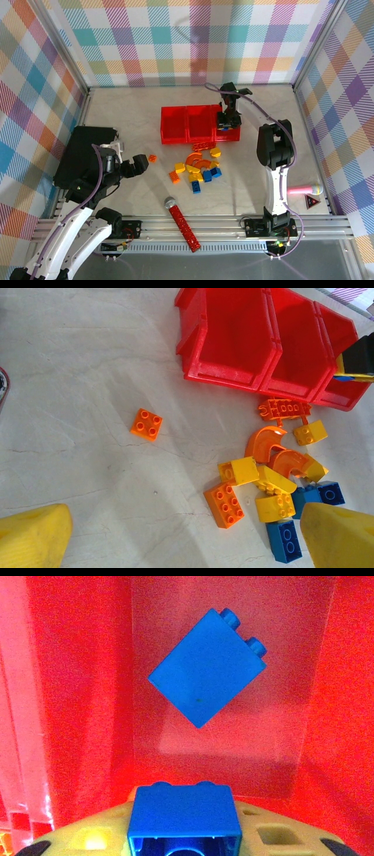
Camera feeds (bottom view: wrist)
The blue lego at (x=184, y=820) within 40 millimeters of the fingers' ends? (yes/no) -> yes
